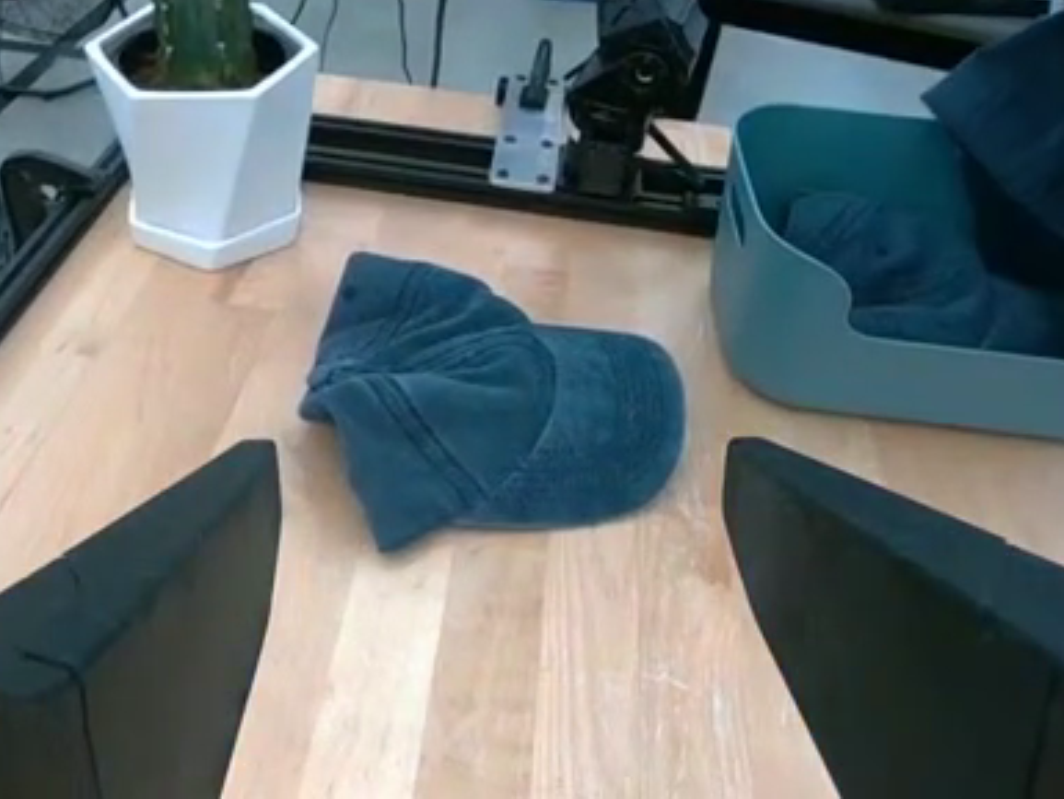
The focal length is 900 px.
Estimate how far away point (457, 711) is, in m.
0.396
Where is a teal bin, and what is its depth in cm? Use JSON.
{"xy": [827, 369], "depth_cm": 51.7}
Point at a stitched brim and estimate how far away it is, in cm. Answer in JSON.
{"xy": [601, 465], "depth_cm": 47.9}
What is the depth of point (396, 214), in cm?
68.6
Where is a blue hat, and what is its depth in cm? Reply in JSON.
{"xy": [507, 416], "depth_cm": 47.2}
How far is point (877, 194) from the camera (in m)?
0.612
